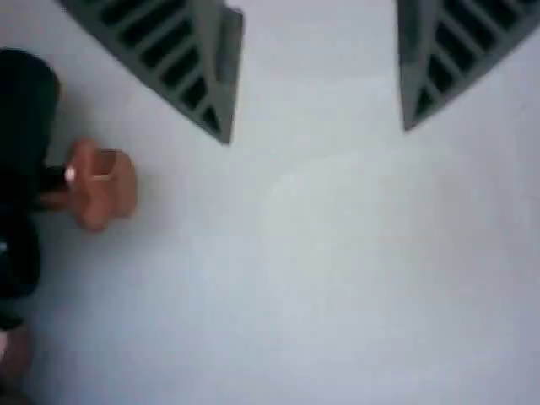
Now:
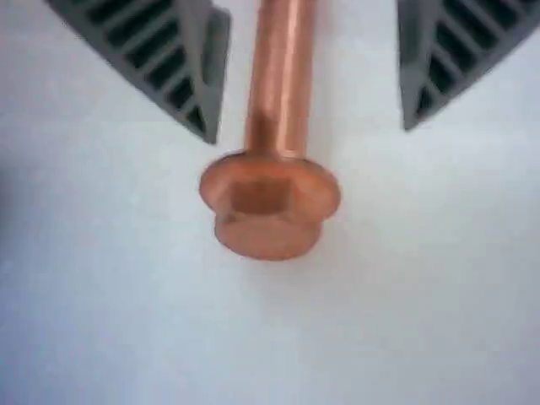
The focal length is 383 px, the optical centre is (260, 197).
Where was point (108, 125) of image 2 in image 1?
[156, 170]
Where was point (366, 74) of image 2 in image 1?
[319, 102]
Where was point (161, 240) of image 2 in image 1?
[200, 256]
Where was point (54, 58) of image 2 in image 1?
[121, 132]
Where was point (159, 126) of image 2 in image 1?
[190, 164]
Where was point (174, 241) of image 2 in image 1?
[210, 256]
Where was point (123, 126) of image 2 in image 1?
[166, 169]
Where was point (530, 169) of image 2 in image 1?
[458, 143]
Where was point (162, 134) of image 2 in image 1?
[192, 169]
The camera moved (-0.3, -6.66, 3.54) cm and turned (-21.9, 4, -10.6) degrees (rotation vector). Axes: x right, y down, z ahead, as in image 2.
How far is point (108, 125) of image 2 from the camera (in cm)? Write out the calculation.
Match in image 1: (156, 170)
Lens distortion: small
Corrected for the turn = (156, 170) rotated by (21.9, -4, 10.6) degrees = (135, -17)
Parallax in y = -17 - 125 = -142 px
Pixels from centre = -17 - 197 = -214 px
Depth = (focal length * move down - pixels from centre * move ahead) / parallax = (383 * (-6.66) - (-214) * 3.54) / (-142) = (-2550.78 - (-757.56)) / (-142) = -1793.22 / (-142) = 12.6 cm
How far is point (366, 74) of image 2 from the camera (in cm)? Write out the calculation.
Match in image 1: (319, 102)
Lens distortion: small
Corrected for the turn = (319, 102) rotated by (21.9, -4, 10.6) degrees = (335, -63)
Parallax in y = -63 - 74 = -137 px
Pixels from centre = -63 - 197 = -260 px
Depth = (focal length * move down - pixels from centre * move ahead) / parallax = (383 * (-6.66) - (-260) * 3.54) / (-137) = (-2550.78 - (-920.4)) / (-137) = -1630.38 / (-137) = 11.9 cm
